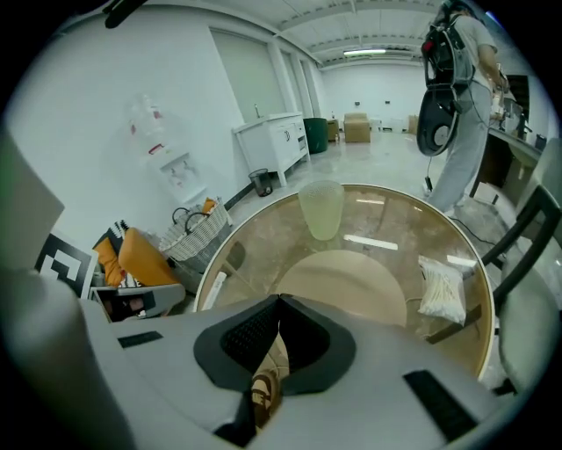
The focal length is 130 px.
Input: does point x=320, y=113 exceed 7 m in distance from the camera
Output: nope
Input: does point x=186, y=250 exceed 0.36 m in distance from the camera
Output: yep
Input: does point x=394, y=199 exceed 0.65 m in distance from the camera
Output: nope
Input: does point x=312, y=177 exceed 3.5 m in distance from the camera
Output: nope
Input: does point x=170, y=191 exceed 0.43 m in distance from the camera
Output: yep
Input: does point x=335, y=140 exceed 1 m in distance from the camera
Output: yep
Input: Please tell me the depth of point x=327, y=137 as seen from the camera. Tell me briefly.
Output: 2.19 m.
